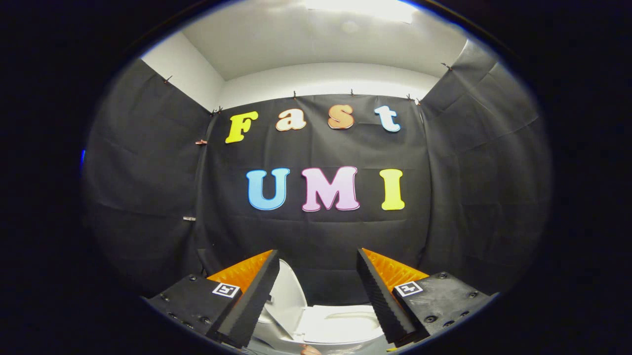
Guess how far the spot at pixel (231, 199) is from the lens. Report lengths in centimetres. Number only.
105.0
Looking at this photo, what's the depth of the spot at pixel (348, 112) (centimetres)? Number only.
120.6
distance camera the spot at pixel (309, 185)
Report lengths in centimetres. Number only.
101.5
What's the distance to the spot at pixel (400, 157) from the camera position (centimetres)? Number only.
103.3
